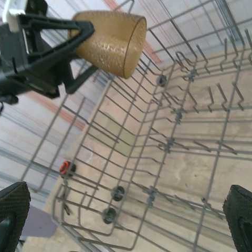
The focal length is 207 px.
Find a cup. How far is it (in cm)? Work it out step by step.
Position in the image: (116, 39)
Opposite edges: (102, 69), (112, 11)
Size in pixels = √((112 − 102)² + (69 − 11)²) = 59 px
Actual size ≈ 6.4 cm
Distance from the camera = focal length × actual size / size in pixels = 207 × 6.4 / 59 = 22.5 cm
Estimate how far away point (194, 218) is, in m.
0.356
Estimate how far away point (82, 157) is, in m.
0.710
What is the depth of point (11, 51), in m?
0.216
